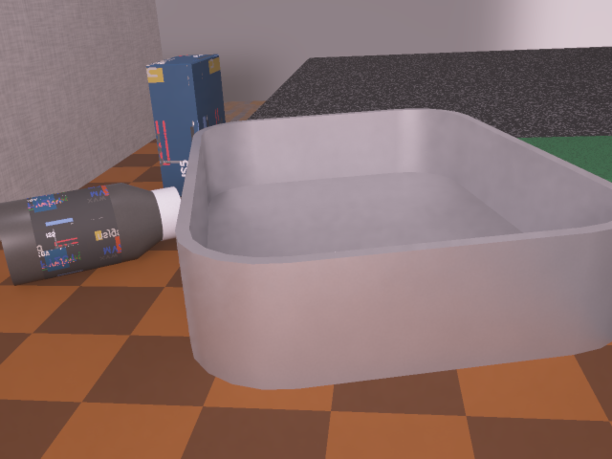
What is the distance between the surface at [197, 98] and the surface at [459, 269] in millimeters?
270 mm
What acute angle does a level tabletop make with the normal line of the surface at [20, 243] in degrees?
18 degrees
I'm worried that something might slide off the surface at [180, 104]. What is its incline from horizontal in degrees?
90 degrees
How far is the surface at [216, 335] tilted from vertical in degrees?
0 degrees
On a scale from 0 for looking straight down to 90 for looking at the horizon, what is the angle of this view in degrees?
68 degrees
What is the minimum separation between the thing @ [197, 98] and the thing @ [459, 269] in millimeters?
4 mm
